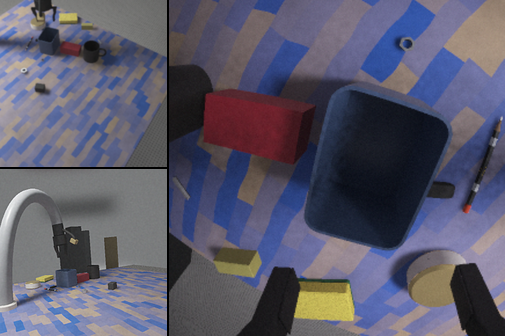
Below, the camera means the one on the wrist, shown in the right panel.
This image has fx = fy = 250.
<question>Distance from camera: which is greater, pixel <192, 261> or the block seen at <258, 124>?</question>
<answer>pixel <192, 261></answer>
<question>Distance from camera: which is greater, pixel <184, 308> or the plug seen at <442, 190>?</question>
<answer>pixel <184, 308></answer>
<question>Distance from camera: which is greater, the mug seen at <174, 101> or the pencil seen at <483, 167>?</question>
<answer>the pencil</answer>
<question>Distance from camera: which is greater, the can seen at <432, 278> or the nut seen at <409, 39>?</question>
<answer>the can</answer>
<question>Estimate depth: the bin seen at <374, 165>. No need to be exact.</question>
<answer>25cm</answer>
<question>Checking: how far is pixel <262, 73> from my camera right now? No need to be exact.</question>
<answer>24cm</answer>
<question>What's the distance from my viewpoint to pixel <191, 56>? No need to be exact.</question>
<answer>24cm</answer>
